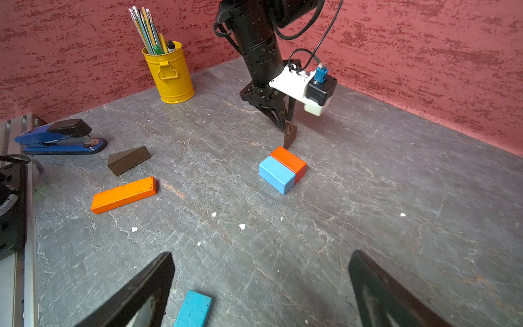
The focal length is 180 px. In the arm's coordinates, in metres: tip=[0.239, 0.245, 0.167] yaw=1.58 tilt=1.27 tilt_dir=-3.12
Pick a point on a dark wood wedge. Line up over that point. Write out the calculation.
Dark wood wedge: pixel (289, 135)
Spot straight below the gripper: (263, 318)
Gap right in the picture ≈ 0.054 m
Gap up in the picture ≈ 0.256 m
Picture right, in the arm's axes = (cos(yaw), sin(yaw)) = (cos(1.58), sin(1.58)) = (-0.009, 1.000)
Picture up, in the arm's axes = (-sin(yaw), cos(yaw)) = (-1.000, -0.009)
Move = gap right × picture right + gap up × picture up = 0.054 × (-0.009, 1.000) + 0.256 × (-1.000, -0.009) = (-0.256, 0.052) m
New position = tip + move = (0.239, 0.245) + (-0.256, 0.052) = (-0.017, 0.297) m
Distance to move = √((-0.256)² + 0.052²) = 0.261 m
Lined up before moving (within 0.02 m)? 0.261 ≥ 0.02, so no
